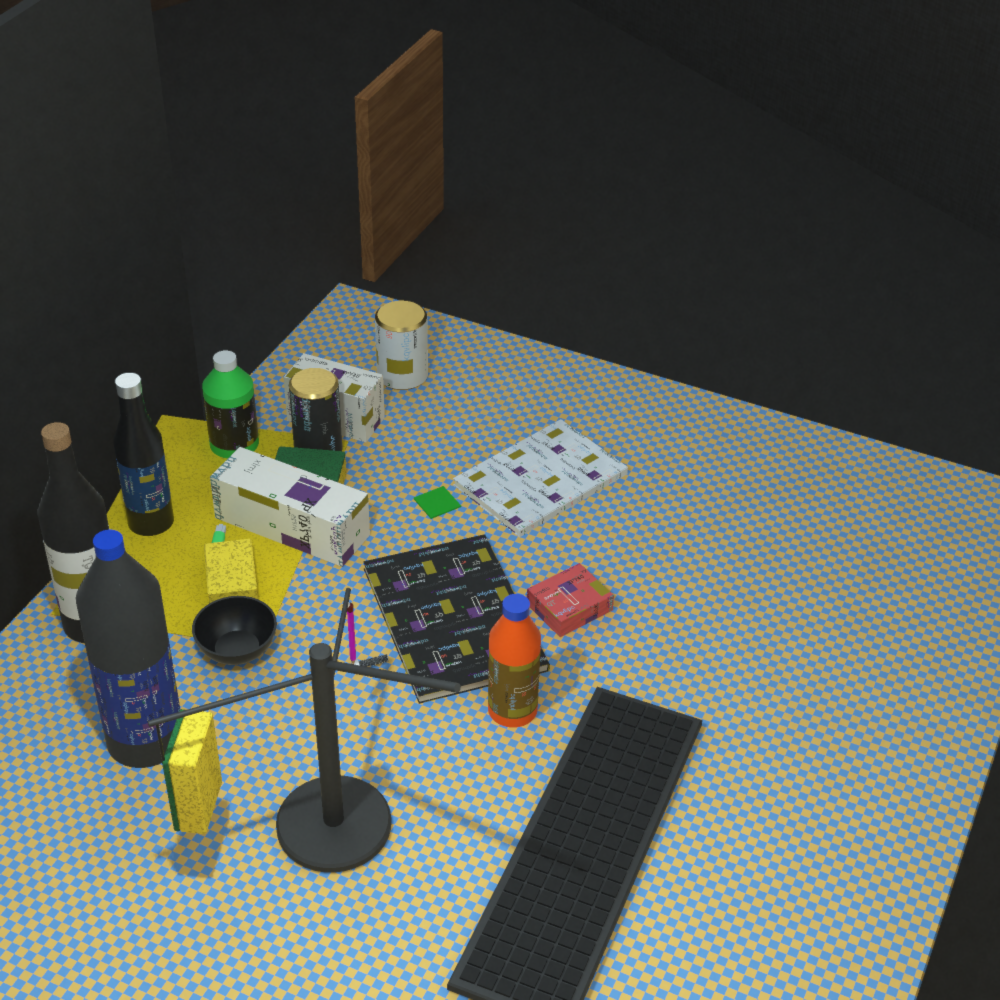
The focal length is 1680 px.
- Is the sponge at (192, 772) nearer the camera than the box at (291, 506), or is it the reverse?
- the sponge
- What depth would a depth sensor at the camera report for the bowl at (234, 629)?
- 2.04 meters
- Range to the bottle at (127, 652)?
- 1.76 meters
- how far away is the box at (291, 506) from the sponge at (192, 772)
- 0.53 meters
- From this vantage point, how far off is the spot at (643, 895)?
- 1.77 meters
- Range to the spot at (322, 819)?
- 1.82 meters
